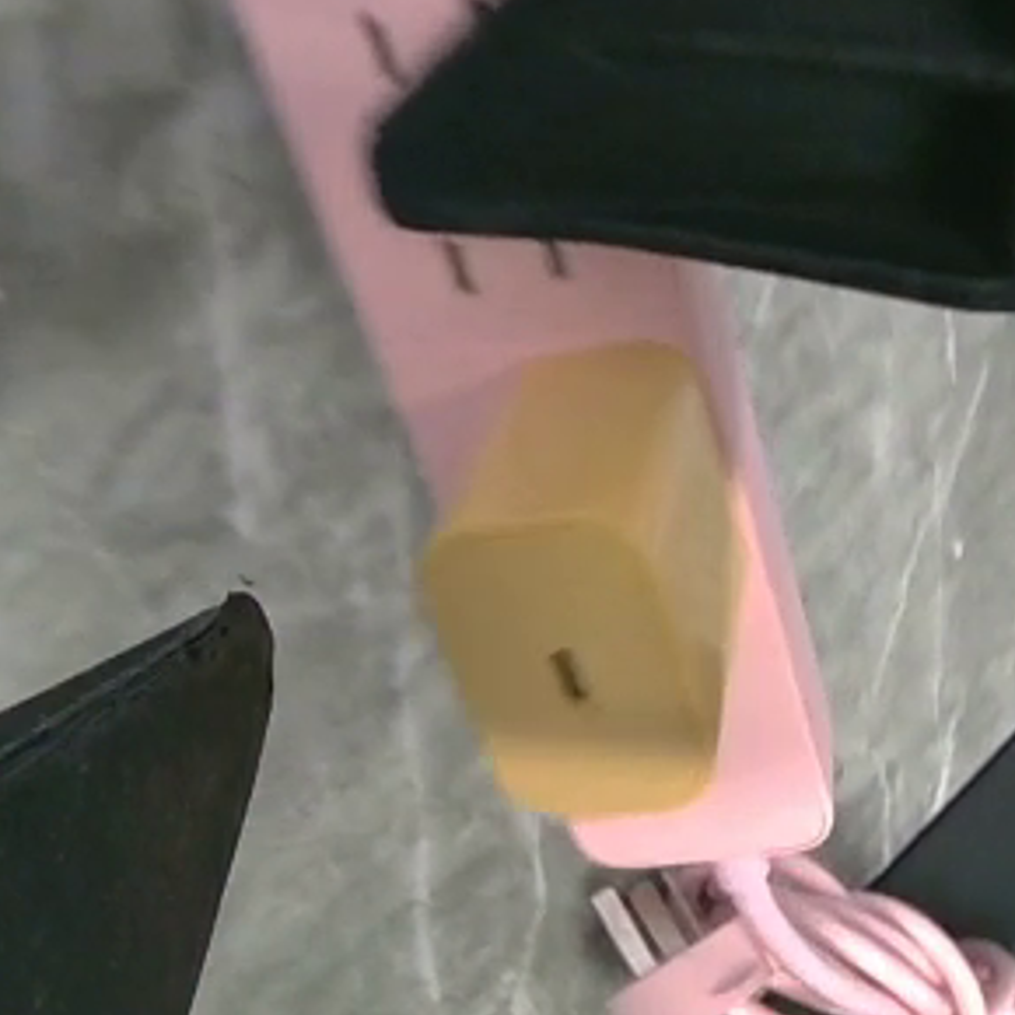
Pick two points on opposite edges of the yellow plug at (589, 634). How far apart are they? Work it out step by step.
Physical size ~ 5.5 cm
Opposite edges: (548, 362), (616, 812)
Size in pixels = sqrt((616 - 548)**2 + (812 - 362)**2) = 455 px
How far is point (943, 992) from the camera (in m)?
0.343
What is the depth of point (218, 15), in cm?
21.4
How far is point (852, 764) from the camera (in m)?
0.363
